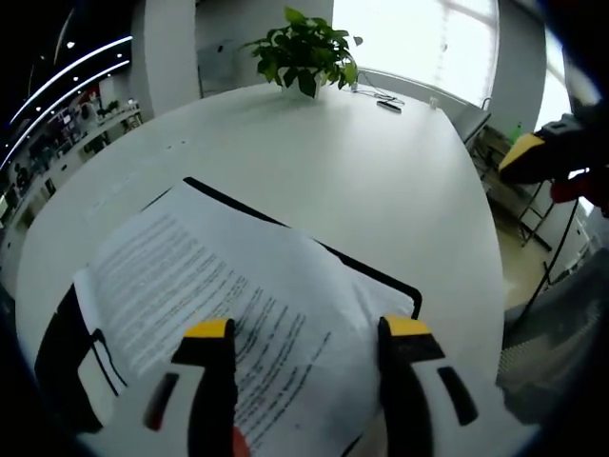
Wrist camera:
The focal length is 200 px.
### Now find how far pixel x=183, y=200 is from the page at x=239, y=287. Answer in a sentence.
The distance of the page at x=239, y=287 from pixel x=183, y=200 is about 14.1 centimetres.

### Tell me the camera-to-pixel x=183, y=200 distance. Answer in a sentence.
Pixel x=183, y=200 lies at roughly 20.4 centimetres from the camera.

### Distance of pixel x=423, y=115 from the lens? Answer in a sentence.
Measured from the camera, pixel x=423, y=115 is 68.5 centimetres away.

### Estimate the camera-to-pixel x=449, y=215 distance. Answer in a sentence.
In this image, the depth of pixel x=449, y=215 is roughly 21.8 centimetres.

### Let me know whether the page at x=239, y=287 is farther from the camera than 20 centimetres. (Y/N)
N

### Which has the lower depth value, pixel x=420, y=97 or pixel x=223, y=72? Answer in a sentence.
Comparing pixel x=420, y=97 with pixel x=223, y=72, the nearer to the camera is pixel x=420, y=97.

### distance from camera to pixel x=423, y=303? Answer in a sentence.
Pixel x=423, y=303 lies at roughly 14.0 centimetres from the camera.

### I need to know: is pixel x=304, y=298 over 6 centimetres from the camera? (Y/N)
Y

